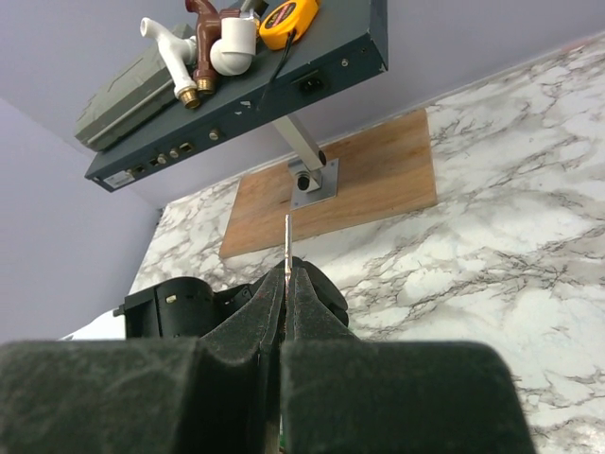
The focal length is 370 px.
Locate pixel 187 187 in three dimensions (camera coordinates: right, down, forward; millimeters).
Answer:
(-322, -113, 1018)

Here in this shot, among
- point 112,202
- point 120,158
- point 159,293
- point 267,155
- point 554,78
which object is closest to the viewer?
point 159,293

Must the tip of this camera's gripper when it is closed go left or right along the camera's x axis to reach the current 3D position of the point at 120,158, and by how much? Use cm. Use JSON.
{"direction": "left", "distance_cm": 23.6}

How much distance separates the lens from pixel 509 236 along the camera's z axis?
1.541 feet

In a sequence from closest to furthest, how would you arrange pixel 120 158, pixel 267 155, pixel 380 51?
pixel 380 51
pixel 120 158
pixel 267 155

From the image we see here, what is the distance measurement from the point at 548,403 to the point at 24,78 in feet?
3.426

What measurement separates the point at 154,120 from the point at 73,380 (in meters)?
0.509

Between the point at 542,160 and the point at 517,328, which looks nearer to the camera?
the point at 517,328

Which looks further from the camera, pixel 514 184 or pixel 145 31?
pixel 514 184

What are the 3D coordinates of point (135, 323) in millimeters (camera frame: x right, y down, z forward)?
(-127, 71, 276)

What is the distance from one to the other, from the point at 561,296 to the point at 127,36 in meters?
0.787

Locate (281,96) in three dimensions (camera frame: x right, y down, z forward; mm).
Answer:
(-24, -134, 373)

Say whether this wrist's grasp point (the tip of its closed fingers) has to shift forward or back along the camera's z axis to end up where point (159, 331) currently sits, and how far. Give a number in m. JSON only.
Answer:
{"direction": "forward", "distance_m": 0.119}

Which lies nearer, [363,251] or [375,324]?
[375,324]

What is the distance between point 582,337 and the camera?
37.1 cm

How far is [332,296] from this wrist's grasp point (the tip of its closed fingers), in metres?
0.169

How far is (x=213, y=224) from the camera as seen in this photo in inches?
34.12

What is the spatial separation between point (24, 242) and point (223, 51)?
2.289 feet

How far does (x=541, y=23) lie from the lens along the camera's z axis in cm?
58.2

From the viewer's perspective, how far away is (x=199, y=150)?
0.455 m

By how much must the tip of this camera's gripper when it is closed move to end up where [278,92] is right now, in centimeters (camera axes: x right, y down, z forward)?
(-2.0, -15.6, 22.0)

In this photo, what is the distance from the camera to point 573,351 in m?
0.369

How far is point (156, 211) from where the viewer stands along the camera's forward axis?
1101mm

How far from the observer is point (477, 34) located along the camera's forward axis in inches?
23.83

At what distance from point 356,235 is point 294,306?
517mm

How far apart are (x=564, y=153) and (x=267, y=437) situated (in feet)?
1.868

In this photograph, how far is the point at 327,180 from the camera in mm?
704
